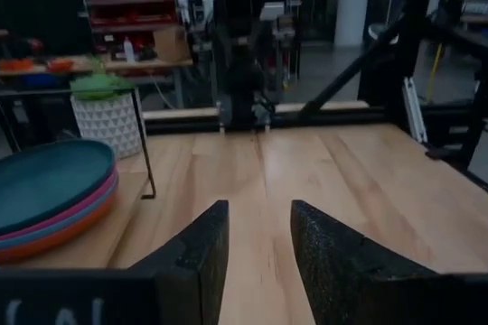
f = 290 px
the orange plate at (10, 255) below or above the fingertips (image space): below
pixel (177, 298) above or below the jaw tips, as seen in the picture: below
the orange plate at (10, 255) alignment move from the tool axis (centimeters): 23.3 left and 12.5 down
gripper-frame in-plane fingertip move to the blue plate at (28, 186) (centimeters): 29.1 left and 10.3 down
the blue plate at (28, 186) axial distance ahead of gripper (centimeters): 25.6
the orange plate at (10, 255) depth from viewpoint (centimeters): 28.3
